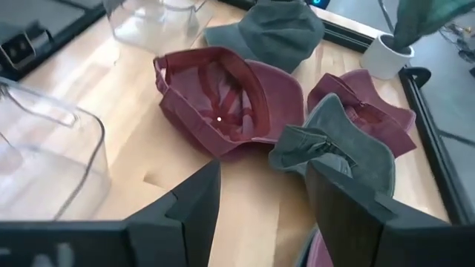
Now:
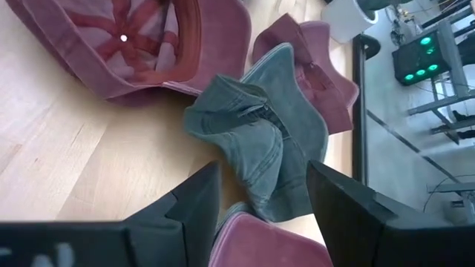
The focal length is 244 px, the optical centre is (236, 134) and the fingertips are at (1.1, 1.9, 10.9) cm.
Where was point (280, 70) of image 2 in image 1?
[332, 114]
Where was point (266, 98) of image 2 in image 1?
[326, 135]
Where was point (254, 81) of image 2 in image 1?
[313, 125]
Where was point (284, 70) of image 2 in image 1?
[336, 113]
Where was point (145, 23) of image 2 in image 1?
[230, 107]
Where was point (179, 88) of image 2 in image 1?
[262, 140]
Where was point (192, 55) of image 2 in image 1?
[264, 119]
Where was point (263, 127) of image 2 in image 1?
[329, 158]
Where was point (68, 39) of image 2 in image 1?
[198, 124]
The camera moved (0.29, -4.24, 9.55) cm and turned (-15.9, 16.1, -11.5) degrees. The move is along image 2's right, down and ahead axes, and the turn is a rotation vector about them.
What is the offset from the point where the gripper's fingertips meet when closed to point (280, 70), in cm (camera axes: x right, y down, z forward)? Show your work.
Same point in image 1: (332, 114)
Lens distortion: small, but the shift is too small to rely on once the turn is undone
Estimated depth ≈ 30.8 cm
Right of the camera = (x − centre x) × depth / focal length = (280 − 236) × 30.8 / 244 = 5.6 cm
Down from the camera = (y − centre y) × depth / focal length = (70 − 134) × 30.8 / 244 = -8.1 cm
Offset = (right, down, depth) − fingertips = (5.6, -8.1, 30.8) − (1.1, 1.9, 10.9) = (4.5, -10.0, 19.9) cm
Is that point where the fingertips would close? no
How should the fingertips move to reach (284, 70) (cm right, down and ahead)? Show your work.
Same point in image 1: (336, 113)
Lens distortion: small, but the shift is too small to rely on once the turn is undone
Estimated depth ≈ 31.5 cm
Right of the camera = (x − centre x) × depth / focal length = (284 − 236) × 31.5 / 244 = 6.2 cm
Down from the camera = (y − centre y) × depth / focal length = (70 − 134) × 31.5 / 244 = -8.3 cm
Offset = (right, down, depth) − fingertips = (6.2, -8.3, 31.5) − (1.1, 1.9, 10.9) = (5.1, -10.2, 20.6) cm
Is that point where the fingertips would close? no
